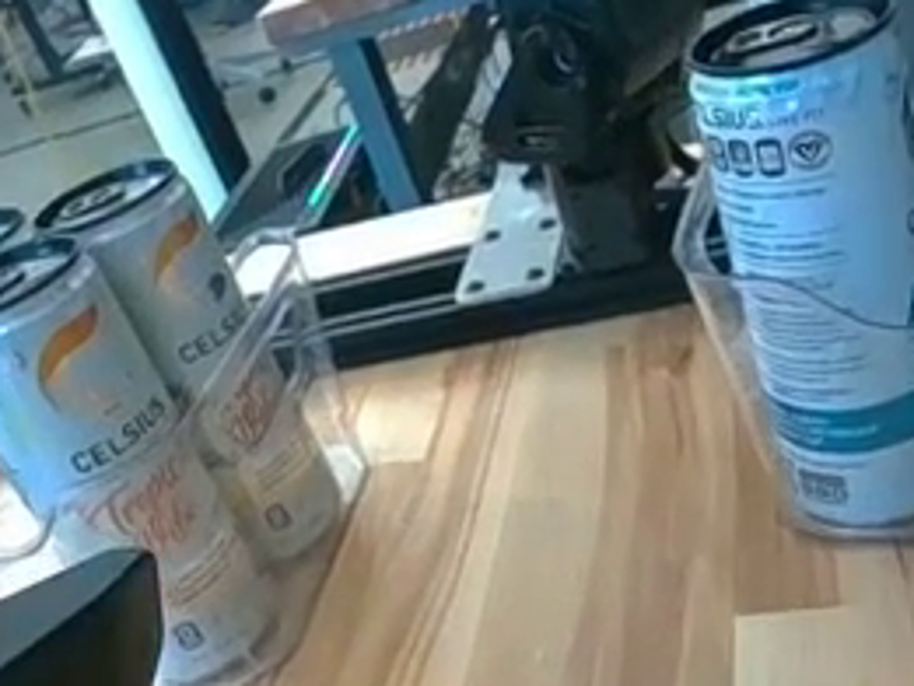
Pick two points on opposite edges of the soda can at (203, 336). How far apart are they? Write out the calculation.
Real size ~ 16.1 cm
Edge pixels: (94, 175), (332, 526)
Size in the image = sqrt((332 - 94)**2 + (526 - 175)**2) = 424 px
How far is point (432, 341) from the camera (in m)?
0.56
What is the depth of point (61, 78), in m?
5.04
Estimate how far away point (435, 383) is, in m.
0.54
